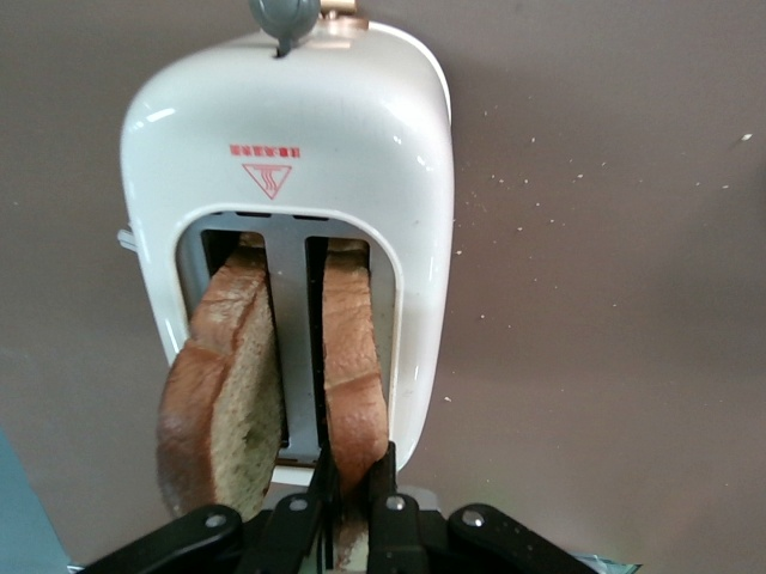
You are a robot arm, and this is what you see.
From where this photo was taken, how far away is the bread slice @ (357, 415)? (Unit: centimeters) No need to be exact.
Roughly 14 centimeters.
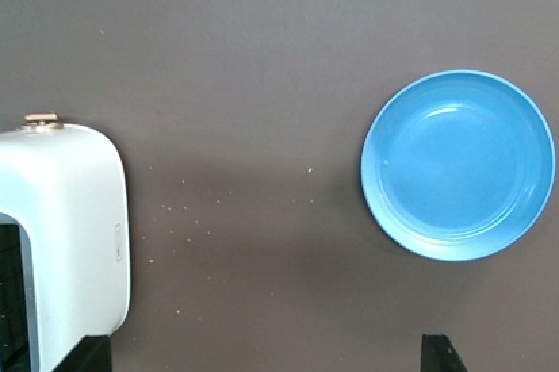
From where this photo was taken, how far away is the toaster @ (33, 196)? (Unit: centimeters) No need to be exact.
Roughly 39 centimeters.
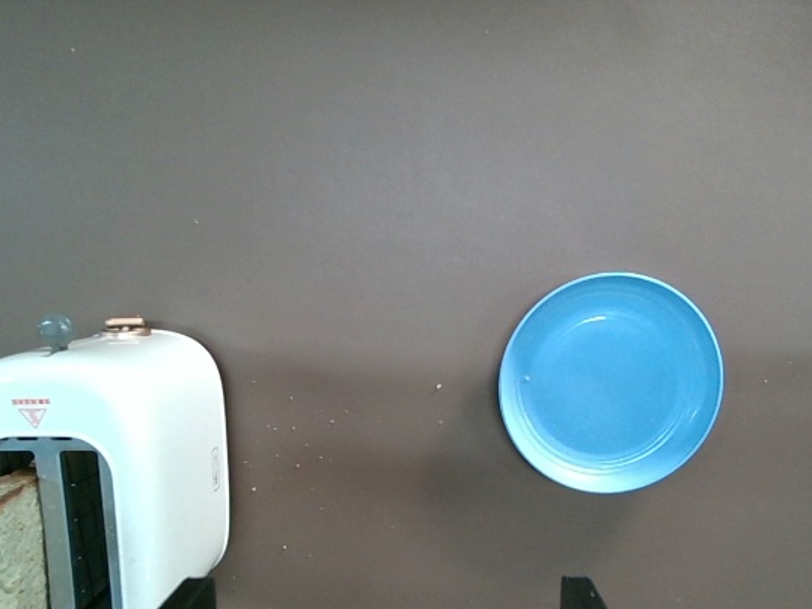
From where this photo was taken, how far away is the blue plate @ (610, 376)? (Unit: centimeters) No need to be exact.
Roughly 53 centimeters.
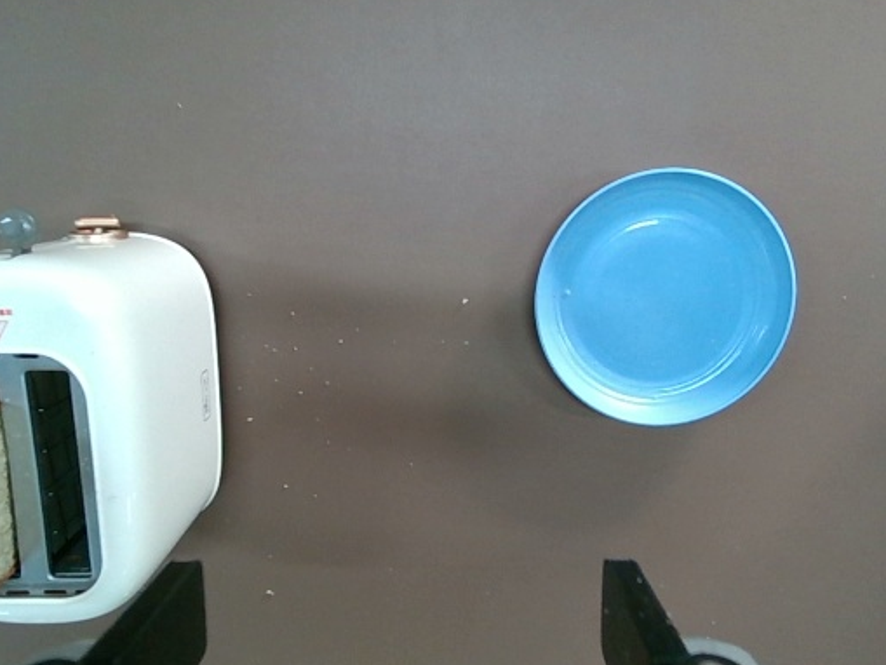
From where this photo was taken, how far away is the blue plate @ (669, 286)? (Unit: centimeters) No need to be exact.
Roughly 53 centimeters.
